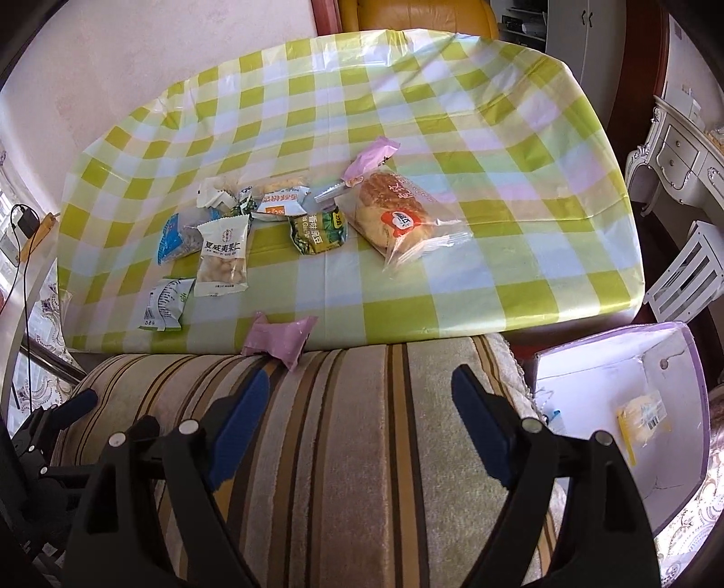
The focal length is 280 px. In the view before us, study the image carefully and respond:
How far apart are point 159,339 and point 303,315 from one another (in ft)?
0.54

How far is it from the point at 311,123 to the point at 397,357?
44.4cm

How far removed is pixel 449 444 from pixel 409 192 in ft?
0.63

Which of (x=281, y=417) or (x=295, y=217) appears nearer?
(x=281, y=417)

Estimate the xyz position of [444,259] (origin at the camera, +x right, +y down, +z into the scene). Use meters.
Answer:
(0.074, -0.034, 0.238)

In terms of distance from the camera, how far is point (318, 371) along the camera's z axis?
0.17 m

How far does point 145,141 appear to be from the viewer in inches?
16.09

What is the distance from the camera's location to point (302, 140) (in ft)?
1.32

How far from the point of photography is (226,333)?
0.23m

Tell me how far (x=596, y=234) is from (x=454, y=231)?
0.20 m

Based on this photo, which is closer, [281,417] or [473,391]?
[473,391]

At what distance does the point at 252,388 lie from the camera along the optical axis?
0.09 m

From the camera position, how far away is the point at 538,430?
0.06 m

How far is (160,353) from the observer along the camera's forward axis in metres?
0.23

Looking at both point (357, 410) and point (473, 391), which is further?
point (357, 410)

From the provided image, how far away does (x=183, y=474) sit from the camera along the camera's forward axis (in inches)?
1.90

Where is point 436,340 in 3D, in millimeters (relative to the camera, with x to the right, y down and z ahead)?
(58, 32, 206)
